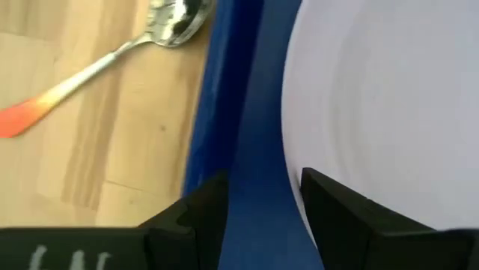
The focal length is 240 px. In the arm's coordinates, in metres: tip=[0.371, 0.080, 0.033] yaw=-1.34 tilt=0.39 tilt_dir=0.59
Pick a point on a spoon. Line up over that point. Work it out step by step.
Spoon: at (102, 64)
Where the gripper would land: (266, 168)
Gap right in the picture ≈ -0.105 m
Gap up in the picture ≈ 0.064 m
Picture right, in the arm's axes = (cos(yaw), sin(yaw)) = (cos(-1.34), sin(-1.34)) = (0.229, -0.973)
Picture up, in the arm's axes = (-sin(yaw), cos(yaw)) = (0.973, 0.229)
Move = gap right × picture right + gap up × picture up = -0.105 × (0.229, -0.973) + 0.064 × (0.973, 0.229) = (0.038, 0.117) m
Goal = tip + move = (0.371, 0.080) + (0.038, 0.117) = (0.409, 0.197) m
Length of the move = √(0.038² + 0.117²) = 0.123 m
Already lined up (within 0.02 m)? 0.123 ≥ 0.02, so no
